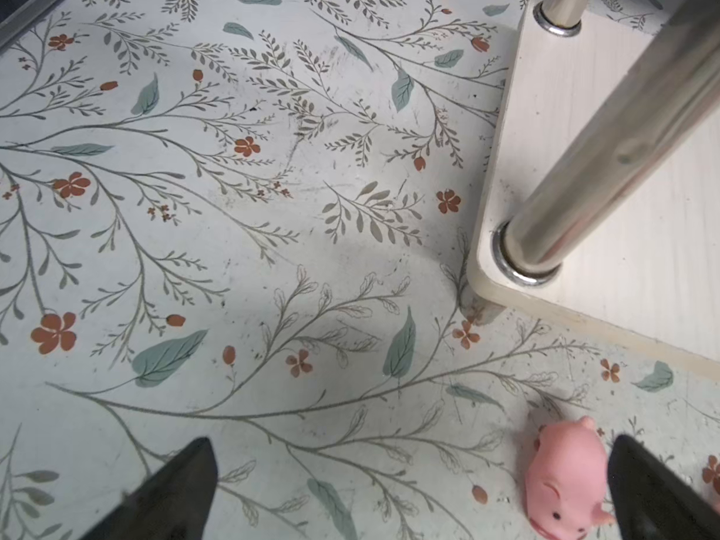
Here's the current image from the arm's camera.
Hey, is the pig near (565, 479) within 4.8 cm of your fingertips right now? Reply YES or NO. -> NO
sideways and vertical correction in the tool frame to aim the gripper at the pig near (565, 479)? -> right: 6.7 cm / down: 7.6 cm
